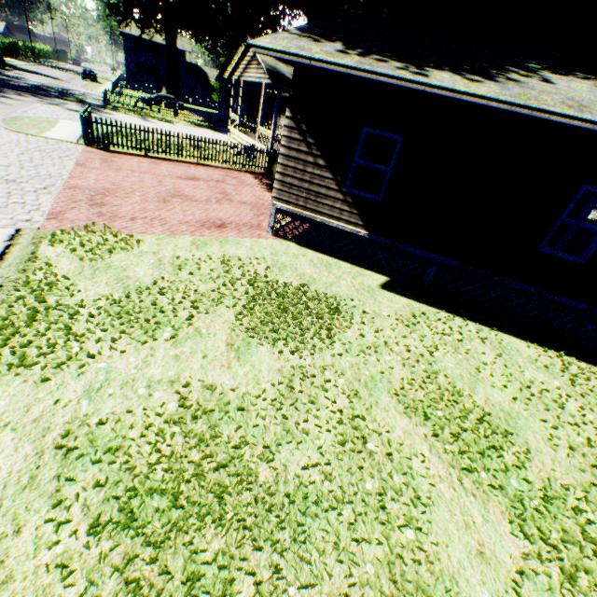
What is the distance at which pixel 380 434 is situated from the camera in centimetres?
419

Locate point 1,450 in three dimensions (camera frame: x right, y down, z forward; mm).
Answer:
(-3033, 1547, 3047)

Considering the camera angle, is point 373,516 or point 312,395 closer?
point 373,516

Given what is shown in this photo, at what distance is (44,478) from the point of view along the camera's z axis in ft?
9.59

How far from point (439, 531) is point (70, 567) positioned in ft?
11.8

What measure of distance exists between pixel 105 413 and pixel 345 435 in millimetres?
3045

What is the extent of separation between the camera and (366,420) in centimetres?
438

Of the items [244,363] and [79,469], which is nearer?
[79,469]

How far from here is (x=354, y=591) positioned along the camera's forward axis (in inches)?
108

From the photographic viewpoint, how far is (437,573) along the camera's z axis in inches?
118

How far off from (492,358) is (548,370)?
52.0 inches

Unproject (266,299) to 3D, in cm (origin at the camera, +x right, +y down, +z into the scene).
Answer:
(-69, 3, 642)

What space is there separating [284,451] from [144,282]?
4.33 metres

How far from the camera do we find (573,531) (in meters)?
3.64

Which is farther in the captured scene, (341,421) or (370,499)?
(341,421)

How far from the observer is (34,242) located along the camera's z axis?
6.24m

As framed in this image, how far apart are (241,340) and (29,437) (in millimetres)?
2852

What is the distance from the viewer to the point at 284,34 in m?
7.16

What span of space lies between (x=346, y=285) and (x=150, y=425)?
557 centimetres

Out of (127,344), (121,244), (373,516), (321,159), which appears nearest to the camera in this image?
(373,516)

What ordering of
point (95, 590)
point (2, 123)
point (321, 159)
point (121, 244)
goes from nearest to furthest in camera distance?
point (95, 590), point (121, 244), point (321, 159), point (2, 123)

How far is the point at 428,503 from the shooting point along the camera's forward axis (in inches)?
139

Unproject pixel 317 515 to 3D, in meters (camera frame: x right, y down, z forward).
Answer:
(0.20, 2.30, 3.16)
